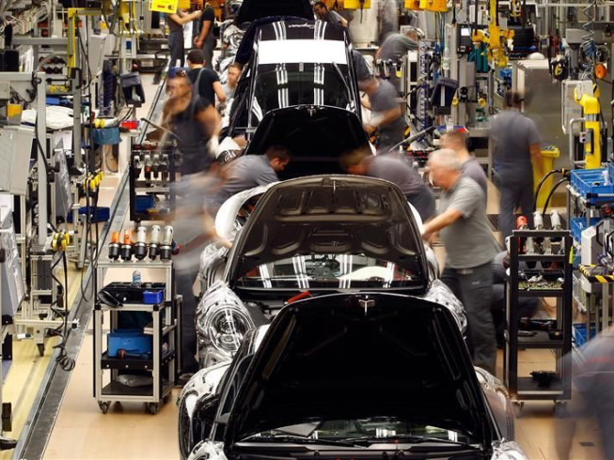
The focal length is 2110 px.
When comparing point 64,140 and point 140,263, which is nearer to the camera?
point 140,263

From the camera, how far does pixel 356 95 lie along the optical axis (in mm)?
20590

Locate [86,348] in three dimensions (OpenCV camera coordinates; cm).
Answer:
(-167, 90, 1597)

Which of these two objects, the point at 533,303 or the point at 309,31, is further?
the point at 309,31

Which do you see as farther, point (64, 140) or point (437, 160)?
point (64, 140)

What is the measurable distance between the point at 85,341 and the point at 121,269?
3.11 m

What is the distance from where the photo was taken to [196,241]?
14.6 meters

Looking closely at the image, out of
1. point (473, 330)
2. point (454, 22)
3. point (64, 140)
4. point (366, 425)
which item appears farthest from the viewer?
point (454, 22)

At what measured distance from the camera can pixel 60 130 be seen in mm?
19850

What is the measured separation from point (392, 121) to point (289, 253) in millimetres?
8363

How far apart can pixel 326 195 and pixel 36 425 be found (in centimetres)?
237

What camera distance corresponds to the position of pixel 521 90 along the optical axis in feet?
73.7

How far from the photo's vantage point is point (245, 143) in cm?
1918

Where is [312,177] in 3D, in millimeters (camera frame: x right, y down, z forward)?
(36, -336, 13591)

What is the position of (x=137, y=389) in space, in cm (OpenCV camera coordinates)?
(-110, 104, 1378)

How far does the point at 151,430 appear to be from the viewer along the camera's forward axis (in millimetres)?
13271

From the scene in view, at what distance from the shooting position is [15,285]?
43.7 ft

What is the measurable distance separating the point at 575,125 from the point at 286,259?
6.18 meters

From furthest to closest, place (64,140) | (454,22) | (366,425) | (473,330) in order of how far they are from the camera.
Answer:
(454,22)
(64,140)
(473,330)
(366,425)

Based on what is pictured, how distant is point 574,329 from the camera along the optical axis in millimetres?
15198

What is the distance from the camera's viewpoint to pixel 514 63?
23.7m

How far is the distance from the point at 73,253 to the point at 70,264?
5.3 inches

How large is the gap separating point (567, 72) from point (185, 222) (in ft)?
22.7
